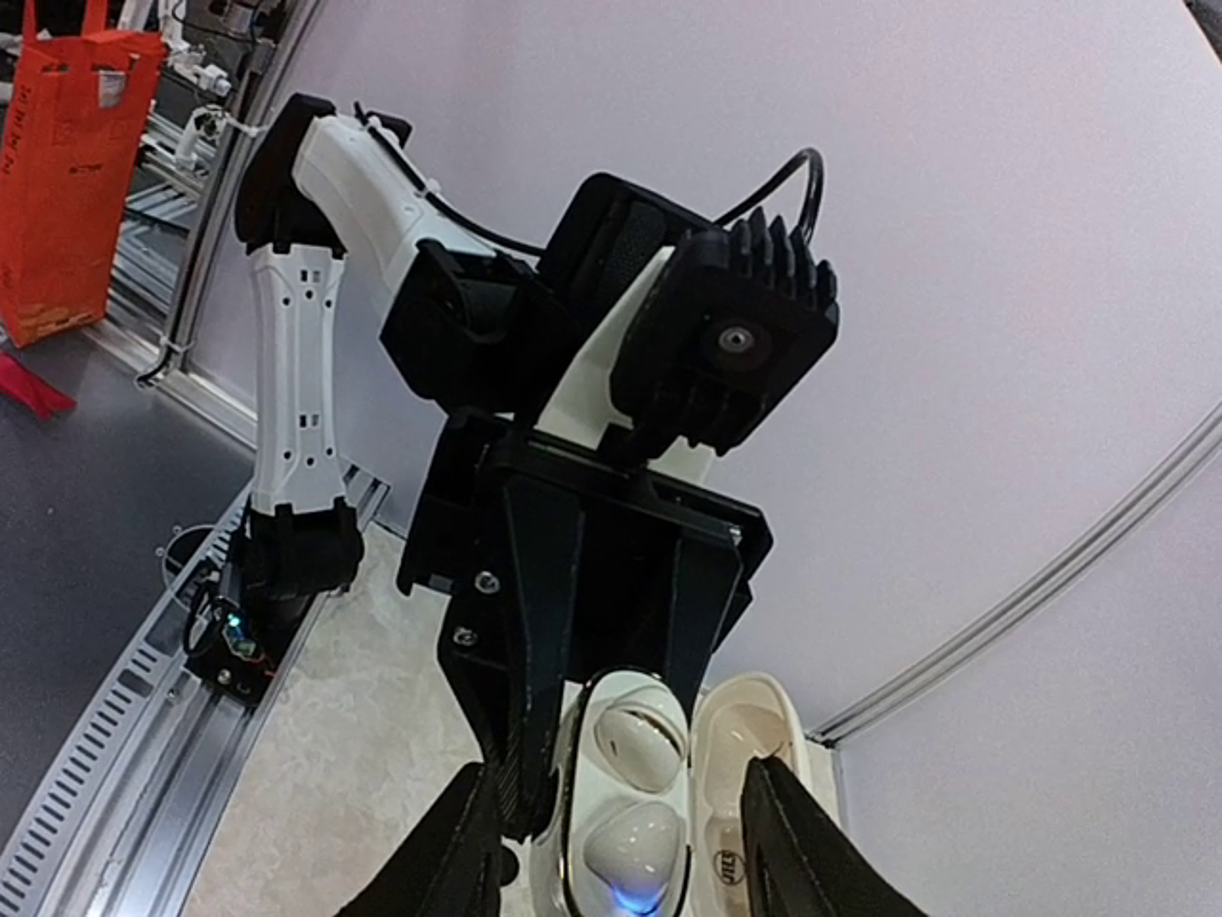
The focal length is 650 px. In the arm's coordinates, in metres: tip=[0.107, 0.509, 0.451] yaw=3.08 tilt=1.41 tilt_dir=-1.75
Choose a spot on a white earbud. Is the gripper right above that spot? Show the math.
White earbud: at (631, 851)
Spot straight below the gripper: (616, 795)
Gap right in the picture ≈ 0.003 m
Gap up in the picture ≈ -0.010 m
Picture right, in the arm's axes = (cos(yaw), sin(yaw)) = (cos(3.08), sin(3.08)) = (-0.998, 0.062)
Picture up, in the arm's axes = (-sin(yaw), cos(yaw)) = (-0.062, -0.998)
Move = gap right × picture right + gap up × picture up = 0.003 × (-0.998, 0.062) + (-0.010) × (-0.062, -0.998) = (-0.002, 0.010) m
Target = tip + move = (0.107, 0.509) + (-0.002, 0.010) = (0.105, 0.519) m
Length of the move = √((-0.002)² + 0.010²) = 0.010 m
Lined up (within 0.02 m)? 0.010 < 0.02, so yes
